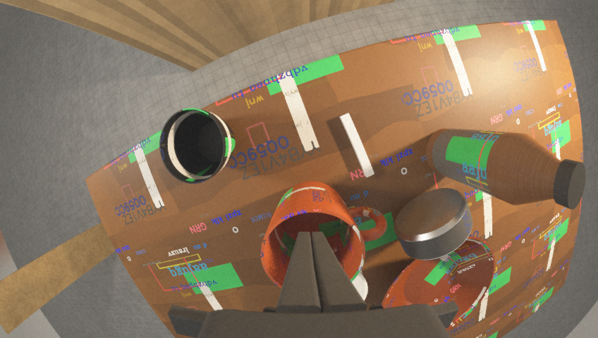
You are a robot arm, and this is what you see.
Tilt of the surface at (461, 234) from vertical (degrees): 76
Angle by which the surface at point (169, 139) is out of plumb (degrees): 4
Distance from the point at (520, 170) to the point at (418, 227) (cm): 11.3
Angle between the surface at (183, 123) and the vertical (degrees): 8
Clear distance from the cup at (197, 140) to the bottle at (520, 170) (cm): 20.9
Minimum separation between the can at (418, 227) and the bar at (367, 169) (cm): 5.5
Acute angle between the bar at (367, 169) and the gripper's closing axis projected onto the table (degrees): 63
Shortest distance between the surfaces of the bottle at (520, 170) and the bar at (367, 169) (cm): 7.0
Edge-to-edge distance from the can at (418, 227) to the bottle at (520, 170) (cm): 0.9
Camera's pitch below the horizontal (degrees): 80
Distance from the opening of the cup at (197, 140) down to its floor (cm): 6.2
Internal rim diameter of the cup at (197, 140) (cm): 6.5
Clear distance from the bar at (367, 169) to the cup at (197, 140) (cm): 11.1
